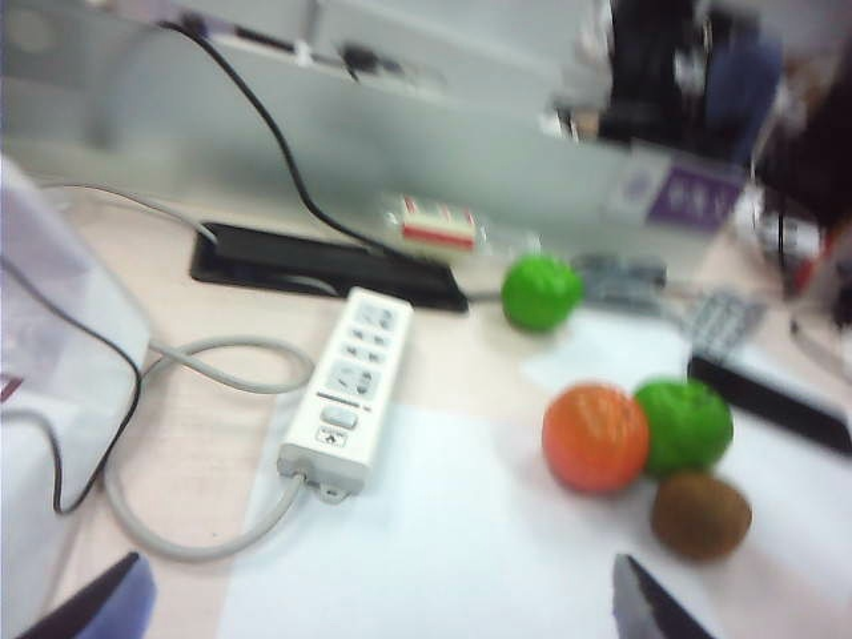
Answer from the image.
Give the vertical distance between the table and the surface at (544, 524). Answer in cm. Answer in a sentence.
Relative to the table, the height of the surface at (544, 524) is 0.0 cm.
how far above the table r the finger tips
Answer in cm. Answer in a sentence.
To bring its tips level with the table, the hand must descend 22.3 cm.
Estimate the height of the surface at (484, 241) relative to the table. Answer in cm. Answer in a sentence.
Relative to the table, the height of the surface at (484, 241) is 3.8 cm.
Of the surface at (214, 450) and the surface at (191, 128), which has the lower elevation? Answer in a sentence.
Of the surface at (214, 450) and the surface at (191, 128), the surface at (214, 450) is lower.
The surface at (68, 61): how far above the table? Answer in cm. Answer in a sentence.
Relative to the table, the height of the surface at (68, 61) is 11.4 cm.
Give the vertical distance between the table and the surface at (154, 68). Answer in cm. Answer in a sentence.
Relative to the table, the height of the surface at (154, 68) is 12.5 cm.
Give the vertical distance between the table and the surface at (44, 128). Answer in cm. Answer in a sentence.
Relative to the table, the height of the surface at (44, 128) is 4.7 cm.
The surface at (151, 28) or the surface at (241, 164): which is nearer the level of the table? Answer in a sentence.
The one that's lower is the surface at (241, 164).
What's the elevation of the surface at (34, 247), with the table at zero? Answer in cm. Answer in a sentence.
Relative to the table, the height of the surface at (34, 247) is 5.9 cm.
